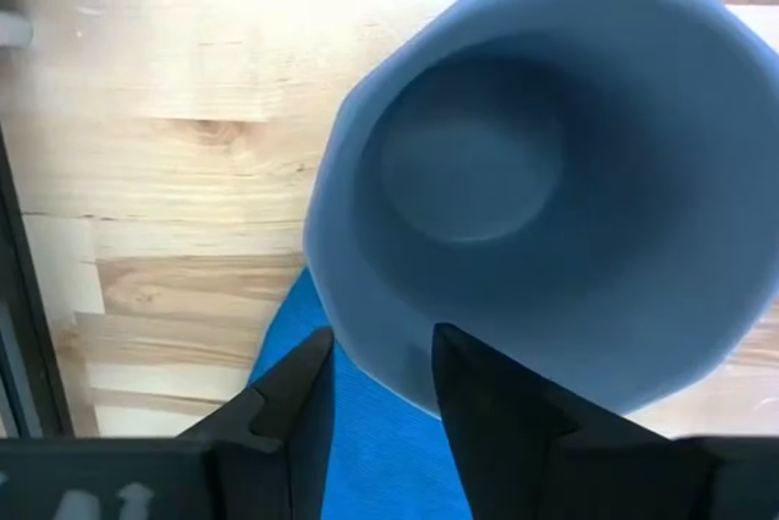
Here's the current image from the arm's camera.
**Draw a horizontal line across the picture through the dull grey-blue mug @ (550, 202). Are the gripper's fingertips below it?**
Yes

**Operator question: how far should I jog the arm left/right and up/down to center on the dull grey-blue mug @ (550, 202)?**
Right: 0.063 meters; up: 0.021 meters

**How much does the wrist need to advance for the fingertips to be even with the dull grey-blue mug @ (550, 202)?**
0.062 meters

